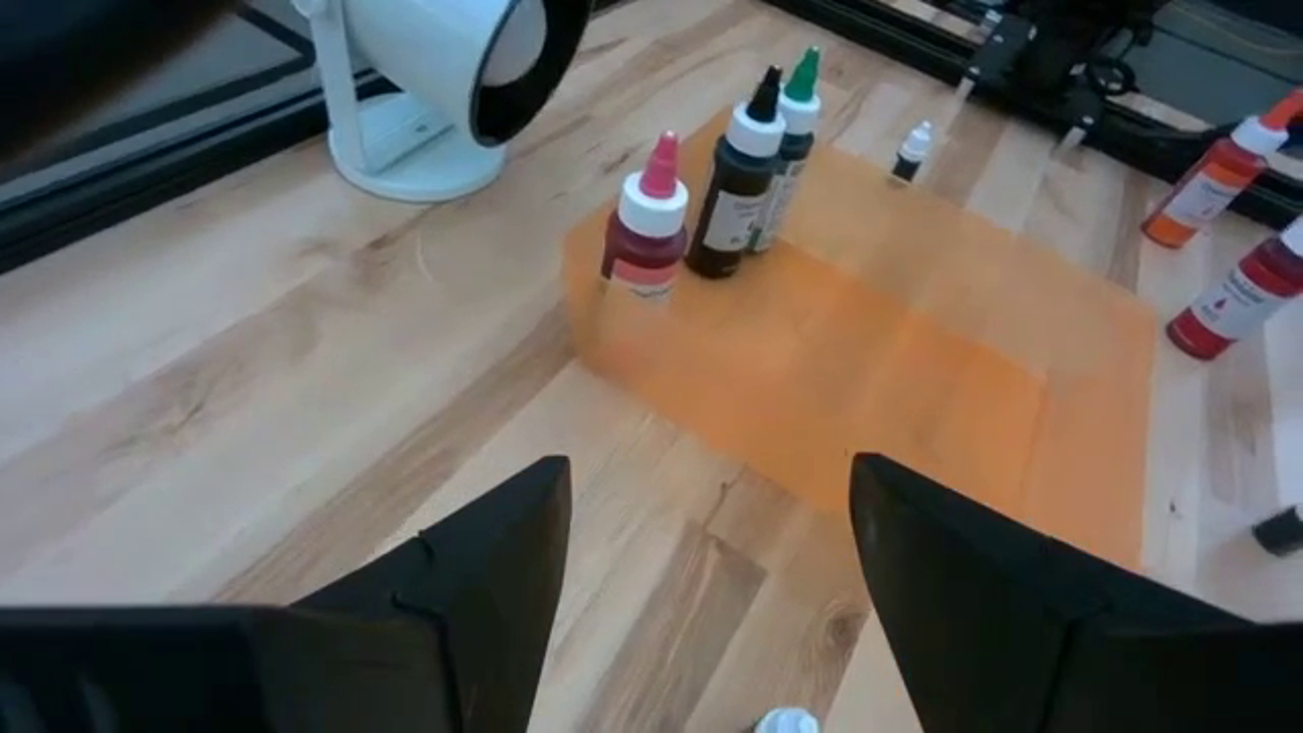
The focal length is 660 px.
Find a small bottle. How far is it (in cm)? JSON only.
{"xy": [1232, 308], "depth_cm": 40.4}
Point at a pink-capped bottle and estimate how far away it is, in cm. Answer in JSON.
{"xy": [644, 224], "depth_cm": 26.3}
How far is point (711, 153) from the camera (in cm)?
37.3
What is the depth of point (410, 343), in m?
0.318
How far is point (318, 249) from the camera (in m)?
0.344
